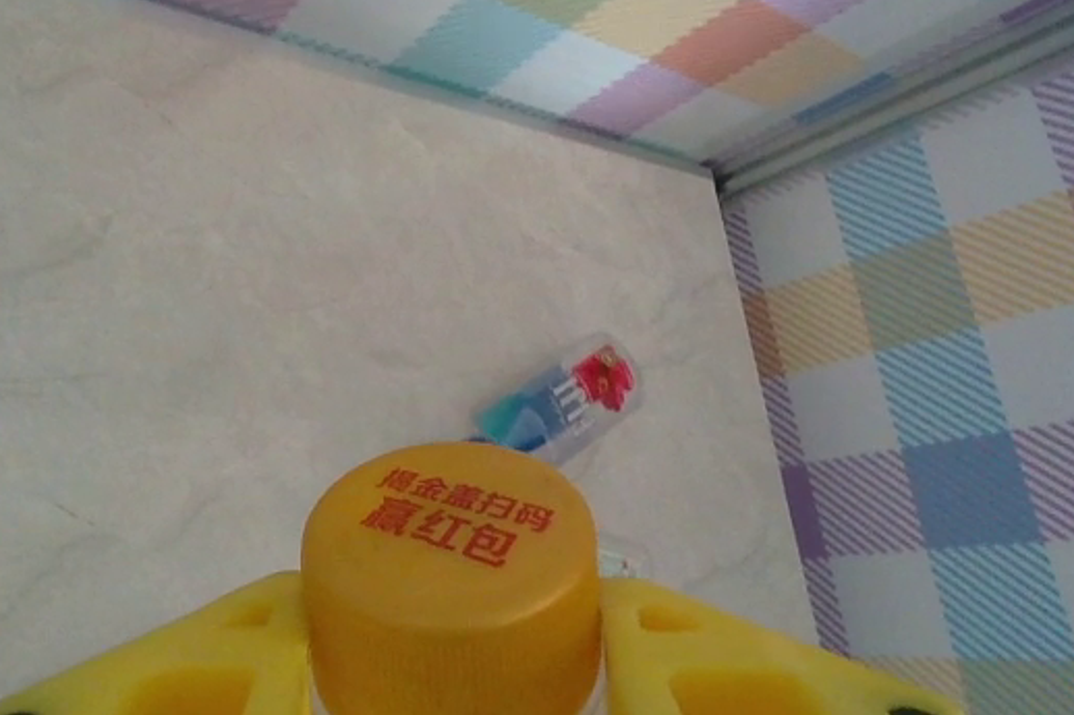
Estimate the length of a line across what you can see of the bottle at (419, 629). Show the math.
Actual size ~ 2.7 cm
Opposite edges: (309, 634), (599, 623)
Apparent size = sqrt((599 - 309)**2 + (634 - 623)**2) = 290 px
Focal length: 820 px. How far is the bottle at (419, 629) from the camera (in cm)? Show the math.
Depth = focal length * actual size / apparent size = 820 * 2.7 / 290 = 7.6 cm
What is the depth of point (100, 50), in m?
0.412
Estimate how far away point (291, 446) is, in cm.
41.9
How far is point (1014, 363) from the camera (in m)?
0.652
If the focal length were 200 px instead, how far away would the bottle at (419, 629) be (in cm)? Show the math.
Depth = focal length * actual size / apparent size = 200 * 2.7 / 290 = 1.9 cm
